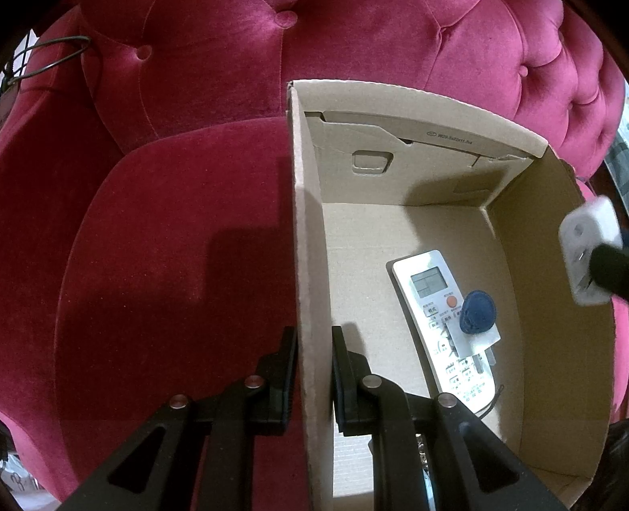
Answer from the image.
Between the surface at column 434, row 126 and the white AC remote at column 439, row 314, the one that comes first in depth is the surface at column 434, row 126.
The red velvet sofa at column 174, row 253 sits 194 mm from the camera.
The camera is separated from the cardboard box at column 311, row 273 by 76 mm.
